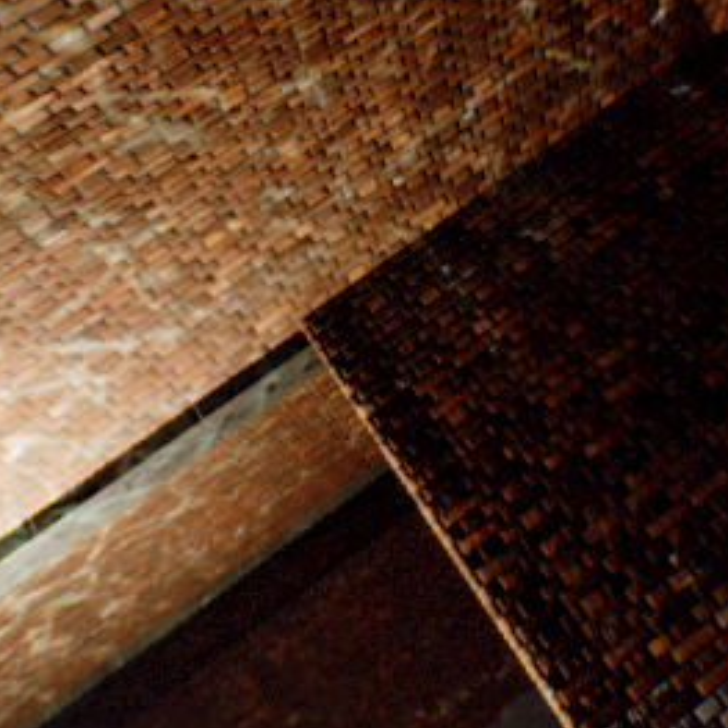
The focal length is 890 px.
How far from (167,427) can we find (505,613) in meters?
2.42

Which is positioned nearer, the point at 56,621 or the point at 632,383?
the point at 632,383

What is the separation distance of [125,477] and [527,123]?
3.56 metres

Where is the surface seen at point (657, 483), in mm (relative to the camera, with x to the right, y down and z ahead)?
(1738, 652, 5500)

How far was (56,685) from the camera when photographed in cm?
1066

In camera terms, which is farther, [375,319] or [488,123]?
[375,319]

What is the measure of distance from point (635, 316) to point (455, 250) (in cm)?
125

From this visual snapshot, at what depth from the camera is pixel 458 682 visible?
14946mm

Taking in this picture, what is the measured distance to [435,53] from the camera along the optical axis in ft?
15.8

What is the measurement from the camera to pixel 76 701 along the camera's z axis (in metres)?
11.0

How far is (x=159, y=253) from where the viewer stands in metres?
4.89

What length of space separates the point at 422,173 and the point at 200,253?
1537 mm

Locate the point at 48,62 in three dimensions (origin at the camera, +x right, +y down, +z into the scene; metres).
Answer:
(-1.22, -1.16, 3.25)

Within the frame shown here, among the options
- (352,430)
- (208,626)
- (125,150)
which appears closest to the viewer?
(125,150)

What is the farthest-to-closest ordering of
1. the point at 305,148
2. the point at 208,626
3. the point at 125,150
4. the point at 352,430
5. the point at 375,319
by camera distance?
the point at 208,626, the point at 352,430, the point at 375,319, the point at 305,148, the point at 125,150

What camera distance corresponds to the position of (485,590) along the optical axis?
5.50 meters

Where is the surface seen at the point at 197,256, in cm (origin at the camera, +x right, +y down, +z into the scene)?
(-96, -64, 509)

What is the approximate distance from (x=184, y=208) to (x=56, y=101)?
126cm

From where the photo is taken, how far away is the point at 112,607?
1005 centimetres

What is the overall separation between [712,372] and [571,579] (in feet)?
4.98

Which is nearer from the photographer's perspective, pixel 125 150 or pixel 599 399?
pixel 125 150

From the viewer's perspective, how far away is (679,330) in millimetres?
5687

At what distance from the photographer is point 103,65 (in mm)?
3455
